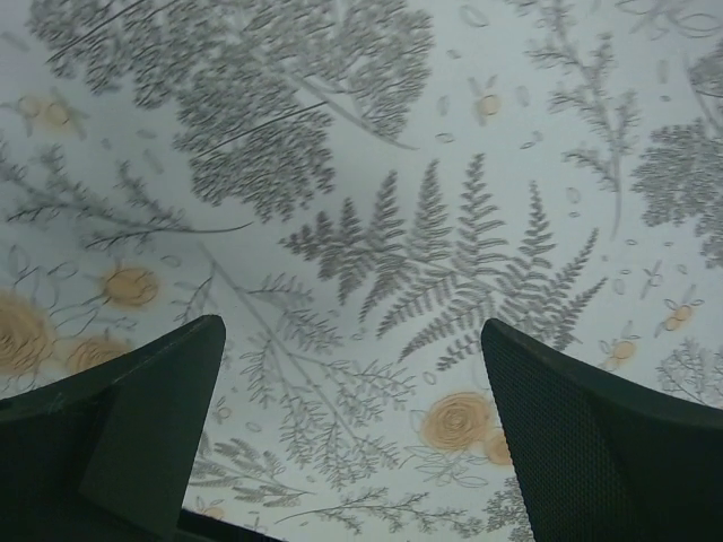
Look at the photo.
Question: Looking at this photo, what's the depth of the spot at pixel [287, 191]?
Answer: In camera coordinates, the spot at pixel [287, 191] has a depth of 17.4 cm.

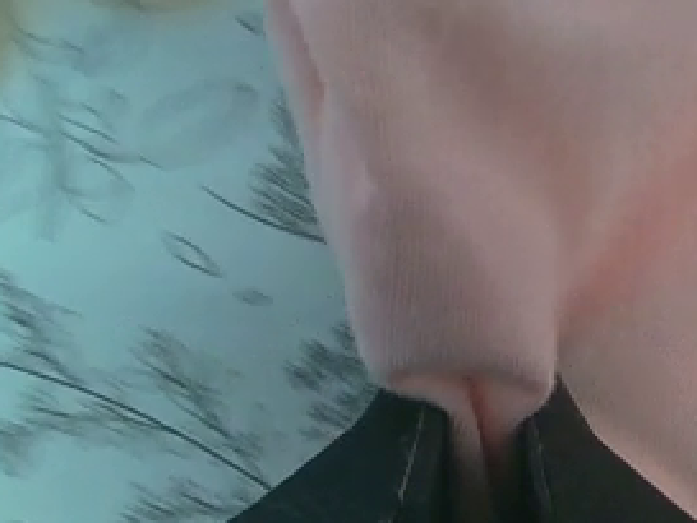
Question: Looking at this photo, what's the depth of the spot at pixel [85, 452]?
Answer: In camera coordinates, the spot at pixel [85, 452] has a depth of 17.4 cm.

